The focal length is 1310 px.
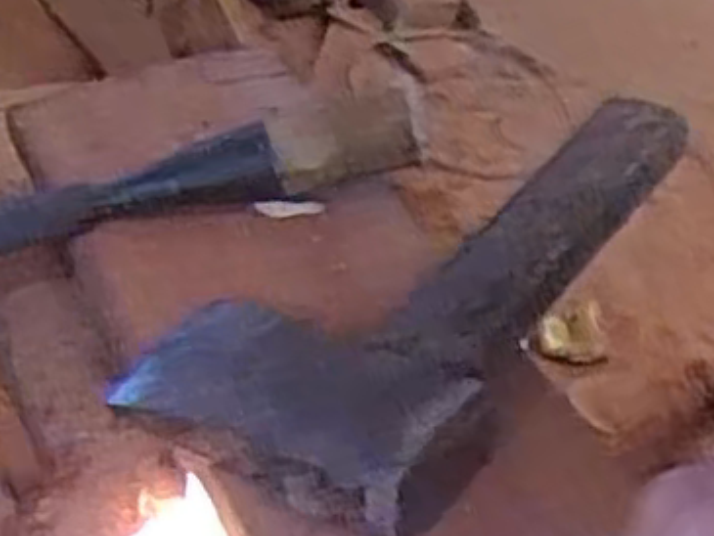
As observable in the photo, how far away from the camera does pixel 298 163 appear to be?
505mm

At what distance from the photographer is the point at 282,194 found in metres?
0.51

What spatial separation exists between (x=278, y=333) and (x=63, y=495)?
0.387ft

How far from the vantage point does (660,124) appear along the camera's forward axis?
1.700ft

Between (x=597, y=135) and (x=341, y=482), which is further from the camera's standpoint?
(x=597, y=135)

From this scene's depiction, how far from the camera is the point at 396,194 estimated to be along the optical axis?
51.4 cm

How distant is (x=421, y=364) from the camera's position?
1.386ft

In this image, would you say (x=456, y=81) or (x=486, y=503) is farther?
(x=456, y=81)

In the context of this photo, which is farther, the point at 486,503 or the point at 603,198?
the point at 603,198

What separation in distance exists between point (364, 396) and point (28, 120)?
236 mm

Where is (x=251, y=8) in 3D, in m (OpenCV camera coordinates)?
(-0.151, -0.370, 1.892)

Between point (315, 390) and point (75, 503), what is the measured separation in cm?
12.8

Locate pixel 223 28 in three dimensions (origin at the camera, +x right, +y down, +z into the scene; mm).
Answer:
(-184, -331, 1829)

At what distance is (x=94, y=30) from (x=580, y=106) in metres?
0.85

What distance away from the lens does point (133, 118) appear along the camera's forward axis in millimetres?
562

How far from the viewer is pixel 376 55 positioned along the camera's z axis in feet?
6.51

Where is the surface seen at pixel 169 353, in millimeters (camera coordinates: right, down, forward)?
(-64, 29, 444)

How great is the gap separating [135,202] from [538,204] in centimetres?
15.5

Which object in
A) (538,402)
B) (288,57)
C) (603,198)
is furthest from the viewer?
(288,57)

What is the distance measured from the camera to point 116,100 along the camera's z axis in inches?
22.51

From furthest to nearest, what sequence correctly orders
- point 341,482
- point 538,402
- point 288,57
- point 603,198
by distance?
point 288,57, point 603,198, point 538,402, point 341,482

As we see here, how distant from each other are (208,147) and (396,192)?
0.07 meters

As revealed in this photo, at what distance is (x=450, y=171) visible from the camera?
6.008 feet
